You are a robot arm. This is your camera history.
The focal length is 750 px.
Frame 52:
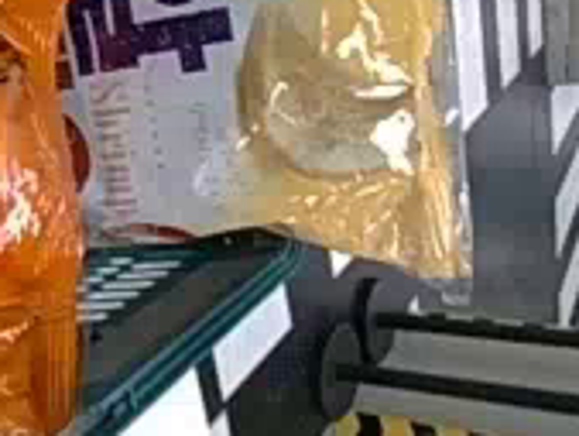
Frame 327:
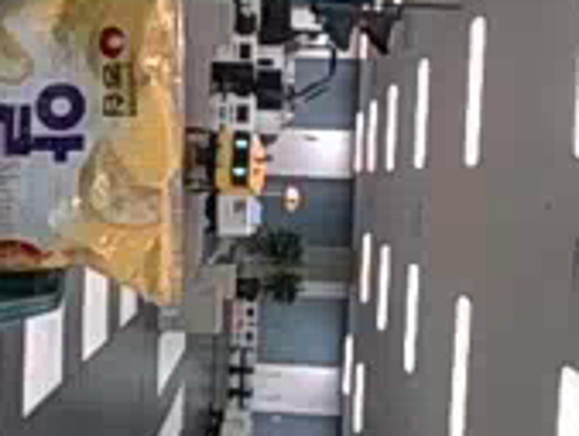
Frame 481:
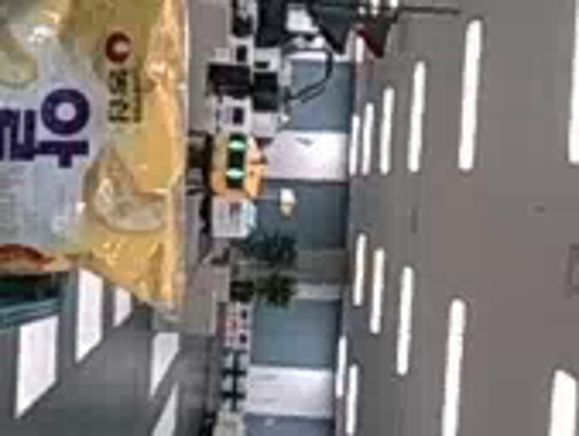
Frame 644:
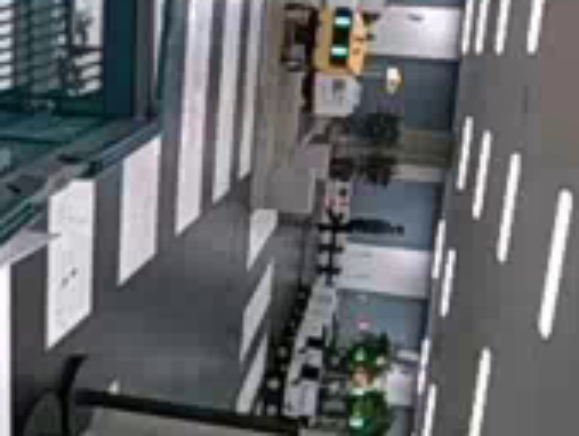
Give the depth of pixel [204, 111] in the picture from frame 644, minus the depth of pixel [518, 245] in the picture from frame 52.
-0.74 metres

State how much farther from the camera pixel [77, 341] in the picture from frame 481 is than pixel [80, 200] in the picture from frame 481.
3.59 metres

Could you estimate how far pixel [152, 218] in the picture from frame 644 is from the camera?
3.66 metres

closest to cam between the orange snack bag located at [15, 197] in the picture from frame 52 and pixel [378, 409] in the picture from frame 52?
the orange snack bag located at [15, 197] in the picture from frame 52

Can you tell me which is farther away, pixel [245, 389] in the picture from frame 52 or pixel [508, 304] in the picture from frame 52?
pixel [508, 304] in the picture from frame 52

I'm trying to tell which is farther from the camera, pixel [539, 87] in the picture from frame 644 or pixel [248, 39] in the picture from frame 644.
pixel [539, 87] in the picture from frame 644

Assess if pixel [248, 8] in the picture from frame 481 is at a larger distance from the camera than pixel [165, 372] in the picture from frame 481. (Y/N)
Y

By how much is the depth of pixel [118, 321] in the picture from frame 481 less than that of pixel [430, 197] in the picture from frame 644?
7.73 metres

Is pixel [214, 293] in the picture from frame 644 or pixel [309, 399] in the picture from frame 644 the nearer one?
pixel [214, 293] in the picture from frame 644

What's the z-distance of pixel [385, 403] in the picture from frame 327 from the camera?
10.10 metres

